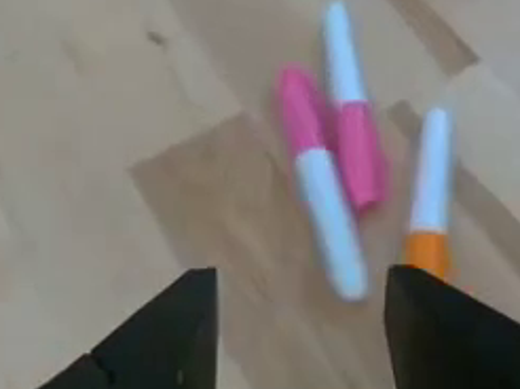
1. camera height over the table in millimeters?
It's 205 mm up.
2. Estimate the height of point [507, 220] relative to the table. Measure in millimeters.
It's 0 mm up.
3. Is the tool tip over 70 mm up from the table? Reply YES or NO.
YES
